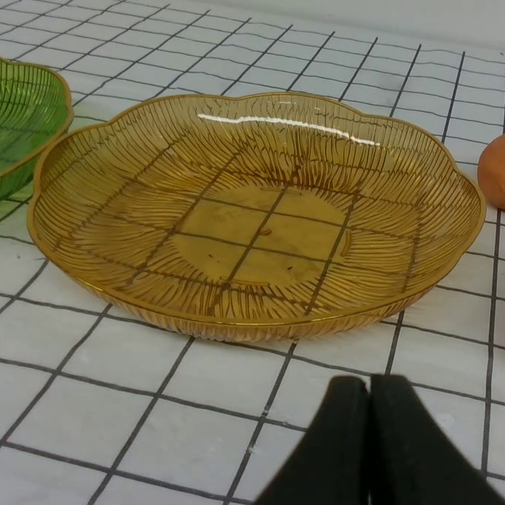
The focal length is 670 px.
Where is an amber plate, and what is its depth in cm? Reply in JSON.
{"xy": [262, 217], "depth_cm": 41.6}
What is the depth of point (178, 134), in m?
0.454
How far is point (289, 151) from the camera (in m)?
0.463
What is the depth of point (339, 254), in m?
0.389
